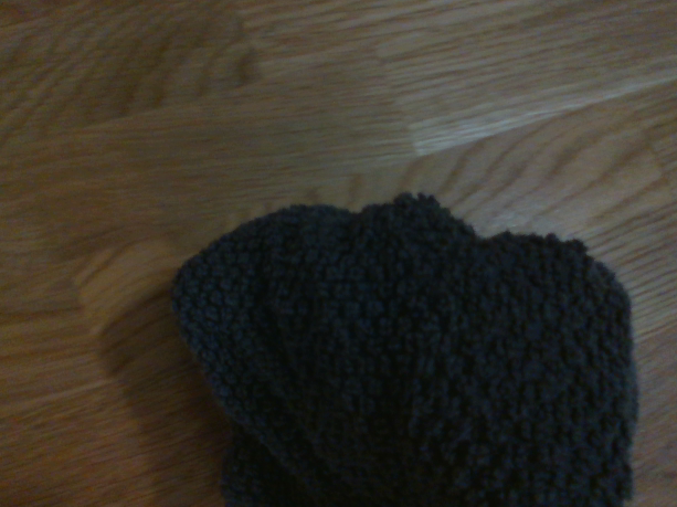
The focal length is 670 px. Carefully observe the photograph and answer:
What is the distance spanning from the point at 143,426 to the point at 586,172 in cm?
21.3

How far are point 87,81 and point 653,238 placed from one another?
0.817 ft

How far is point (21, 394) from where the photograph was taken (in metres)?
0.256

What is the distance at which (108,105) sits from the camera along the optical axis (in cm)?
27.9

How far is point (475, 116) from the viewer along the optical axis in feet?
0.964

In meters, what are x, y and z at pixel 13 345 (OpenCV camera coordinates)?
(-0.124, 0.035, 0.259)

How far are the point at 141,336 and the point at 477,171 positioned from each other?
6.10 inches

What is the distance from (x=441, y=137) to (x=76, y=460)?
0.640ft

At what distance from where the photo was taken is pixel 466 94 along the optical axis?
0.295 meters

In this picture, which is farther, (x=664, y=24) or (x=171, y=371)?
(x=664, y=24)

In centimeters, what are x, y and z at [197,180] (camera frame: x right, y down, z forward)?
(-5.8, -3.0, 27.7)

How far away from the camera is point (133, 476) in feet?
0.835

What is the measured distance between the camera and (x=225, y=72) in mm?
287

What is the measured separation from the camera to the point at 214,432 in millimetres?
260

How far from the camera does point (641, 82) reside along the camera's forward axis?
30.5 cm

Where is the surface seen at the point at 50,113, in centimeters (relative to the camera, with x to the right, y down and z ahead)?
(-11.8, -5.7, 27.6)

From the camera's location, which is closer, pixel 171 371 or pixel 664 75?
pixel 171 371

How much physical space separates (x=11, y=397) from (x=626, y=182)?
267mm

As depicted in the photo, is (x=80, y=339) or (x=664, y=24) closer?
(x=80, y=339)

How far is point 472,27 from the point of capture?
0.989 feet

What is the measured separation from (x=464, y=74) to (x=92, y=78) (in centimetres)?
15.9
